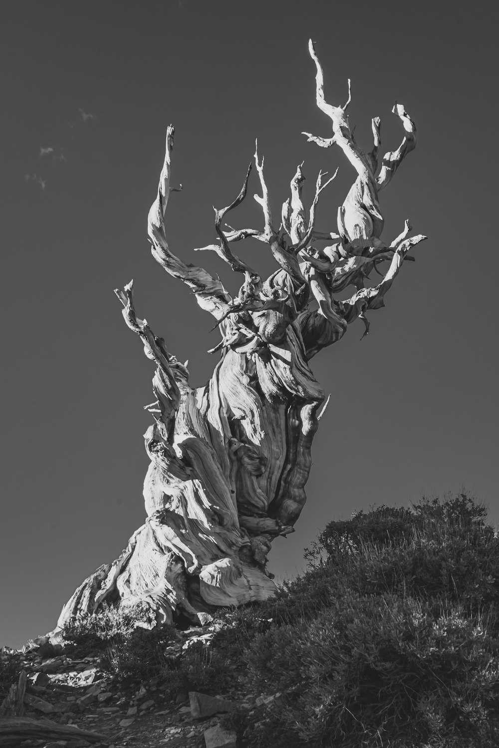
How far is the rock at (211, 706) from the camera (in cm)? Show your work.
Edge pixels: (190, 709), (234, 705)
Real size ≈ 33.2 cm
Size in pixels = √((234 − 190)² + (709 − 705)²) = 44 px
Focal length ≈ 570 px
Distance from the camera = focal length × real size ÷ size in pixels = 570 × 33.2 ÷ 44 = 430.1 cm
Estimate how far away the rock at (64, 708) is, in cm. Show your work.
Edge pixels: (55, 707), (78, 705)
Real size ≈ 18.9 cm
Size in pixels = √((78 − 55)² + (707 − 705)²) = 23 px
Distance from the camera = focal length × real size ÷ size in pixels = 570 × 18.9 ÷ 23 = 468.4 cm
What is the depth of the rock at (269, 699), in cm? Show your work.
Edge pixels: (255, 701), (280, 696)
Real size ≈ 18.8 cm
Size in pixels = √((280 − 255)² + (701 − 696)²) = 25 px
Distance from the camera = focal length × real size ÷ size in pixels = 570 × 18.8 ÷ 25 = 428.6 cm
